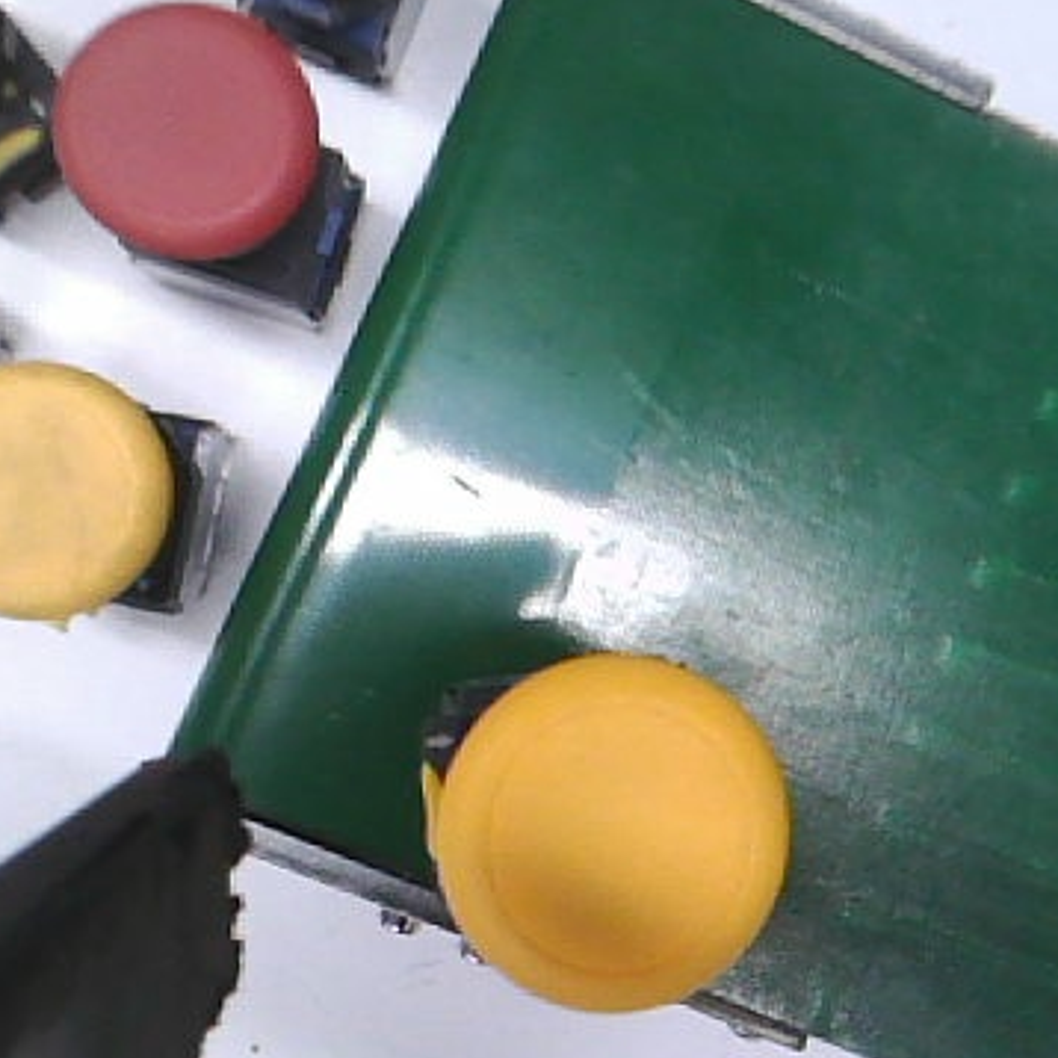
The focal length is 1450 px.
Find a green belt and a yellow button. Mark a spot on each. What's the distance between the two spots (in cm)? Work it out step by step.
Green belt: pixel (973, 619), depth ~ 23.9 cm
Yellow button: pixel (607, 828), depth ~ 17.2 cm
Gap across the image ~ 6.0 cm
Depth gap = 23.9 - 17.2 = 6.7 cm
Straight-line distance = sqrt(gap across the image**2 + depth gap**2) = sqrt(6.0**2 + 6.7**2) = 9.0 cm
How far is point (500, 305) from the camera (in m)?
0.230
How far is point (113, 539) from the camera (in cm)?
21.5
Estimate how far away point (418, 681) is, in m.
0.225
